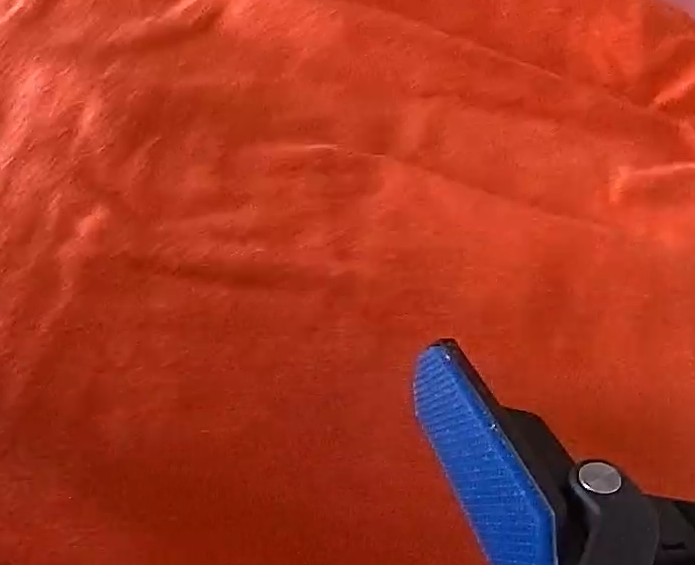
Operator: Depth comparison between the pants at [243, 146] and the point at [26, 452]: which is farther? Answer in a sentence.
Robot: Comparing how far the pants at [243, 146] and the point at [26, 452] are from the camera, the farther is the pants at [243, 146].
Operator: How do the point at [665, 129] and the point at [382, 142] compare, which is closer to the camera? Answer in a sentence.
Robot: Comparing how far the point at [665, 129] and the point at [382, 142] are from the camera, the nearer is the point at [382, 142].
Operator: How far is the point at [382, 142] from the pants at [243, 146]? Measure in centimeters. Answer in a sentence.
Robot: The vector from the point at [382, 142] to the pants at [243, 146] has a length of 3.7 cm.
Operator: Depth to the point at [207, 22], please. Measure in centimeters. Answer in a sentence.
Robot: Seen from the camera, the point at [207, 22] lies at a depth of 16.5 cm.
